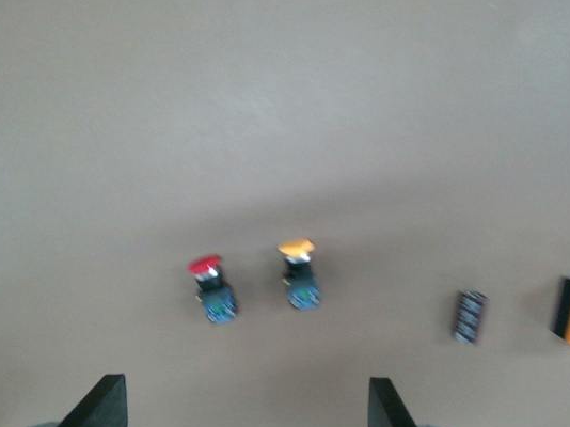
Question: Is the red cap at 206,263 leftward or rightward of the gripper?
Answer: Left.

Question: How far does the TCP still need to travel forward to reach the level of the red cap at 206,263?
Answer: 33.6 cm.

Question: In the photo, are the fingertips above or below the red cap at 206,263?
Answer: Below.

